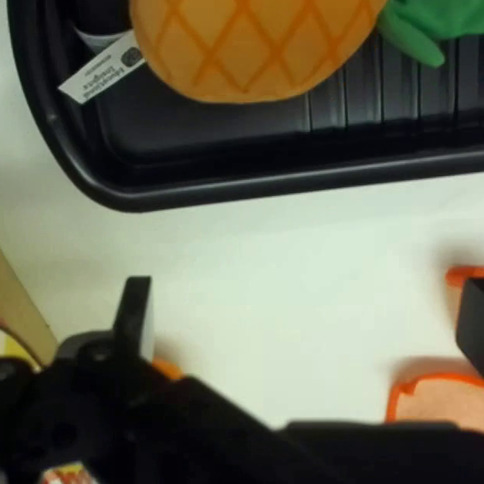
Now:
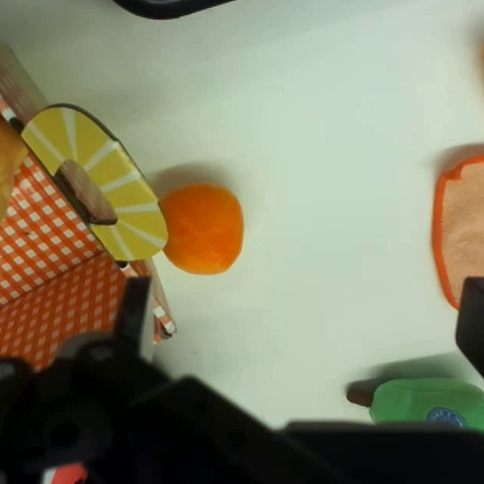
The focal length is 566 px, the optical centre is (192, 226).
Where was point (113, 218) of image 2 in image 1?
hidden
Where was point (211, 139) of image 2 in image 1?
[167, 314]
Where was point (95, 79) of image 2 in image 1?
[57, 243]
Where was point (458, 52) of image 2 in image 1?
[422, 271]
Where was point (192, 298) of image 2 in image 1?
hidden
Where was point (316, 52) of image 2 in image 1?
[280, 250]
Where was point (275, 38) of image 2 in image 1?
[241, 232]
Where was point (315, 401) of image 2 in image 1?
out of view
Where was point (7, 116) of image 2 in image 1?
out of view
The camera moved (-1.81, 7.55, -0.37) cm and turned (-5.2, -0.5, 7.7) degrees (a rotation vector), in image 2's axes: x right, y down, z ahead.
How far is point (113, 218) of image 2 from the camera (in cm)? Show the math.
Match in image 1: hidden, so can't triangulate
Depth by eye ≈ 25.5 cm
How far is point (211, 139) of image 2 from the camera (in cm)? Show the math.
Match in image 1: (167, 314)
Lens distortion: small
Without the rotation = (167, 314) rotated by (5.2, 0.5, -7.7) degrees = (181, 264)
Shift in y = 264 - 139 = 125 px
Pixels from centre = 264 - 226 = 38 px
Depth = (focal length · move down - pixels from centre · move ahead) / shift = (566 · 7.55 - 38 · (-0.37)) / 125 = (4273.3 - (-14.06)) / 125 = 4287.36 / 125 = 34.3 cm
